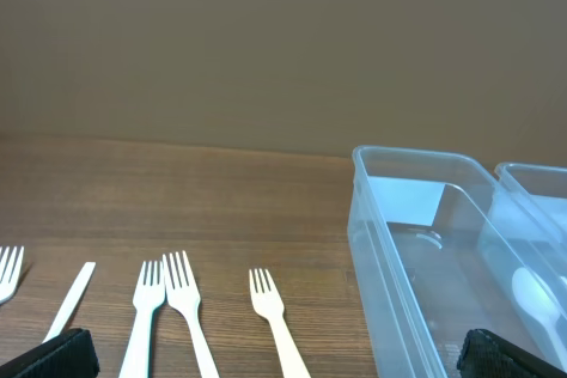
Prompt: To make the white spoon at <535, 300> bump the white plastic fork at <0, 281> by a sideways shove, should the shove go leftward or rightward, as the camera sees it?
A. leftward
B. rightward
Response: A.

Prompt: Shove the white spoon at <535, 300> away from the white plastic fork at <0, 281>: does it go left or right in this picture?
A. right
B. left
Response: A.

